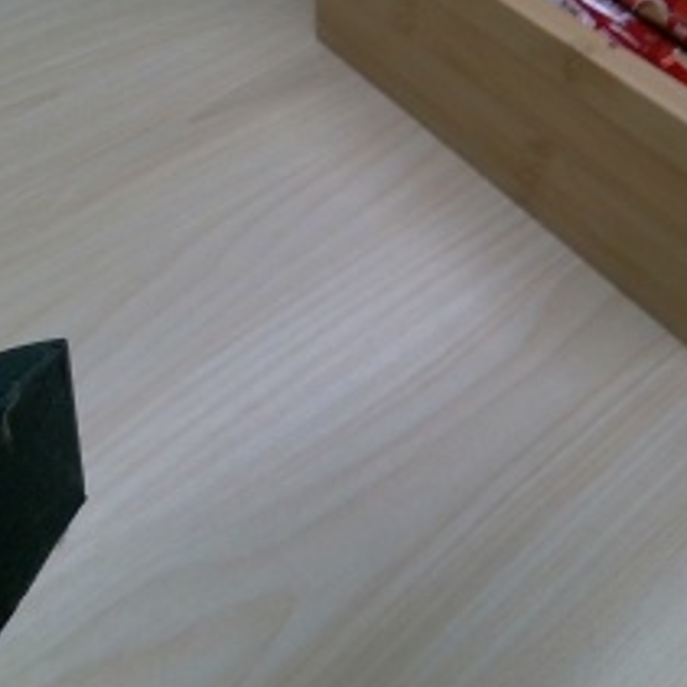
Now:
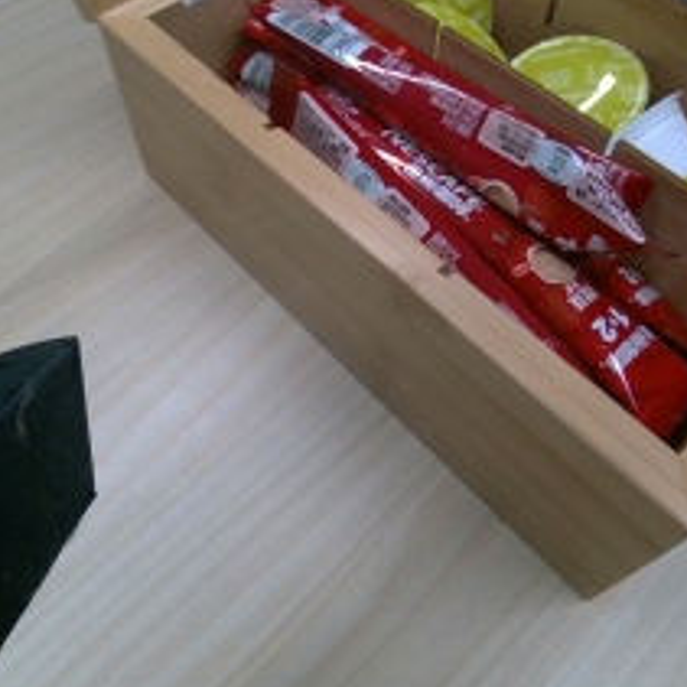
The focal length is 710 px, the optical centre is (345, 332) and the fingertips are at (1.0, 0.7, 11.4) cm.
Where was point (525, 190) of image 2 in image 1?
[675, 1]
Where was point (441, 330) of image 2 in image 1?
[607, 90]
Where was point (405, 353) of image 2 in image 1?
[563, 133]
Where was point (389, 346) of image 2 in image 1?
[546, 133]
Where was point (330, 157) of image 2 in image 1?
out of view
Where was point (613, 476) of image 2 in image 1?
out of view
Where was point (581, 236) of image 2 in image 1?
out of view
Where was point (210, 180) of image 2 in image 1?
[391, 17]
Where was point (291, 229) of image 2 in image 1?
[470, 39]
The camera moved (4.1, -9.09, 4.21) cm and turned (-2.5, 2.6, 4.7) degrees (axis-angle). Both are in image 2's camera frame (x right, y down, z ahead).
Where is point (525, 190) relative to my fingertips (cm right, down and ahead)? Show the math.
In image 1: (675, 1)
Lens distortion: small
Corrected for the turn = (675, 1) rotated by (2.5, -2.6, -4.7) degrees = (614, -56)
Parallax in y = -56 - 190 = -246 px
Pixels from centre = -56 - 332 = -388 px
Depth = (focal length × move down - pixels from centre × move ahead) / parallax = (710 × (-9.09) - (-388) × 4.21) / (-246) = (-6453.9 - (-1633.48)) / (-246) = -4820.42 / (-246) = 19.6 cm
Right of the camera = (x - centre x) × depth / focal length = (525 - 345) × 19.6 / 710 = 5.0 cm
Down from the camera = (y - centre y) × depth / focal length = (190 - 332) × 19.6 / 710 = -3.9 cm
Offset = (right, down, depth) - fingertips = (5.0, -3.9, 19.6) - (1.0, 0.7, 11.4) = (4.0, -4.6, 8.2) cm
If I closed now, would that point be between the fingertips? no
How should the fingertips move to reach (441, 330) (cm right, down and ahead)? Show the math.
In image 1: (607, 90)
Lens distortion: small
Corrected for the turn = (607, 90) rotated by (2.5, -2.6, -4.7) degrees = (553, 39)
Parallax in y = 39 - 330 = -291 px
Pixels from centre = 39 - 332 = -293 px
Depth = (focal length × move down - pixels from centre × move ahead) / parallax = (710 × (-9.09) - (-293) × 4.21) / (-291) = (-6453.9 - (-1233.53)) / (-291) = -5220.37 / (-291) = 17.9 cm
Right of the camera = (x - centre x) × depth / focal length = (441 - 345) × 17.9 / 710 = 2.4 cm
Down from the camera = (y - centre y) × depth / focal length = (330 - 332) × 17.9 / 710 = -0.1 cm
Offset = (right, down, depth) - fingertips = (2.4, -0.1, 17.9) - (1.0, 0.7, 11.4) = (1.4, -0.8, 6.5) cm
If I closed now, would that point be between the fingertips? no
